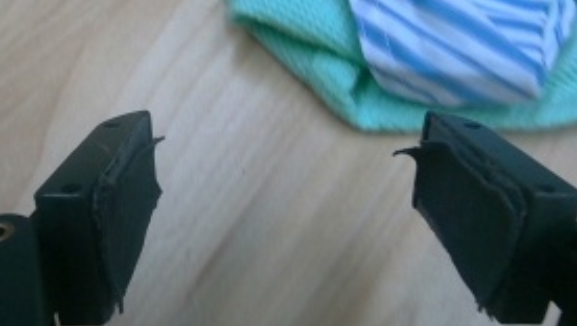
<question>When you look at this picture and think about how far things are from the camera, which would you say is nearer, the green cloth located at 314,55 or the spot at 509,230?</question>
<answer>The spot at 509,230, I think.</answer>
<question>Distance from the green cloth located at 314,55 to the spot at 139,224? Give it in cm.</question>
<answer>Best guess: 8.1 cm.</answer>
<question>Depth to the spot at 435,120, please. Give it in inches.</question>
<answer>Somewhere near 4.0 in.</answer>
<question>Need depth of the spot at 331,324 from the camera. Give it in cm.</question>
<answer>Its depth is about 12.2 cm.</answer>
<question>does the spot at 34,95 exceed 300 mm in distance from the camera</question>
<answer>No</answer>
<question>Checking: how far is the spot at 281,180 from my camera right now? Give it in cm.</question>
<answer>About 13.8 cm from the camera.</answer>
